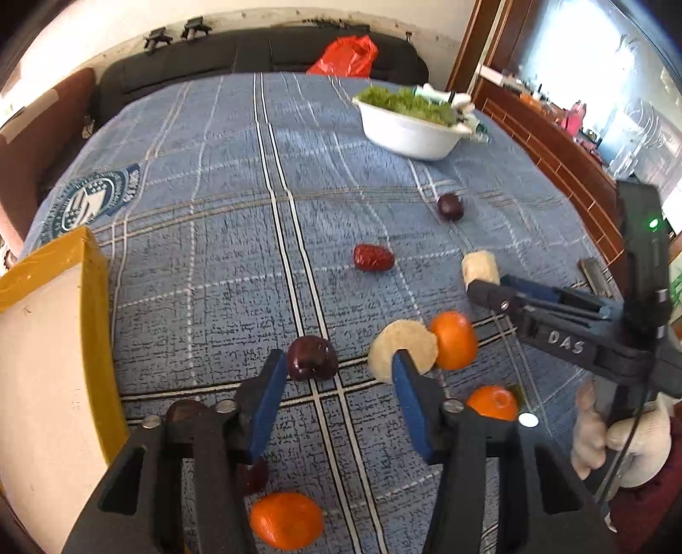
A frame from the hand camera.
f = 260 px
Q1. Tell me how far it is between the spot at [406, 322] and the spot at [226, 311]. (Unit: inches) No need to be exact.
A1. around 4 inches

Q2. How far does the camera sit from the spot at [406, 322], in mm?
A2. around 142 millimetres

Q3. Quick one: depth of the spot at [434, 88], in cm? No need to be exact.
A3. around 124 centimetres

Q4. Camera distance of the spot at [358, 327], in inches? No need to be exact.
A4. around 7 inches

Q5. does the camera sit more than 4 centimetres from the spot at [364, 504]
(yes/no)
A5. yes

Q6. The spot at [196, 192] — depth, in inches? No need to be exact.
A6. around 8 inches

